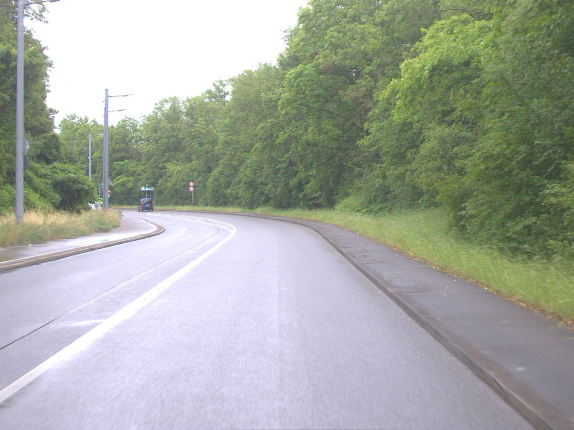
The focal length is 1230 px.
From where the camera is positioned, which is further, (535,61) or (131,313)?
(535,61)

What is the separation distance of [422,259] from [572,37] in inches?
231

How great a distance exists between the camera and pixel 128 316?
15.9 metres

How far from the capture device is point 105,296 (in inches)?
752

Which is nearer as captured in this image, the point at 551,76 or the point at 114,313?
the point at 114,313

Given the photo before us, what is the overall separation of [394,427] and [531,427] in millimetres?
897

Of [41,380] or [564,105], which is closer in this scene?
[41,380]

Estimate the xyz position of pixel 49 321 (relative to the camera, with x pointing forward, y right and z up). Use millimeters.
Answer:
(15514, -2995, -1332)

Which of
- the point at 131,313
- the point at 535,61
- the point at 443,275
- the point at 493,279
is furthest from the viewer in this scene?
the point at 535,61

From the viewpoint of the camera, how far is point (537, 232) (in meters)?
25.0

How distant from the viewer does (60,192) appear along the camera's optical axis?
65154mm

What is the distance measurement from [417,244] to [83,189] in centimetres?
4005

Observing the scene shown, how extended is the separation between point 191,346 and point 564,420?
5570mm

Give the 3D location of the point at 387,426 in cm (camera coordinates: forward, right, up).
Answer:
(817, 67, -140)

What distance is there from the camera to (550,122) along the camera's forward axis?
25.1m

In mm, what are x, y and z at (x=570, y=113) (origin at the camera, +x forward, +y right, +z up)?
(24770, 5733, 2037)

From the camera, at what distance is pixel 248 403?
9167 mm

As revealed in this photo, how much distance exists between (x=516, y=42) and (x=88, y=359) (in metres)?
17.6

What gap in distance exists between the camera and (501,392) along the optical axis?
373 inches

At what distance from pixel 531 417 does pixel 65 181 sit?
196ft

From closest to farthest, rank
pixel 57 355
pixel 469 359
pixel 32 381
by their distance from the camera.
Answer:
pixel 32 381 < pixel 469 359 < pixel 57 355

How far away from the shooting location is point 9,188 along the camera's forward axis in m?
60.8

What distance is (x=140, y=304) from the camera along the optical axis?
690 inches
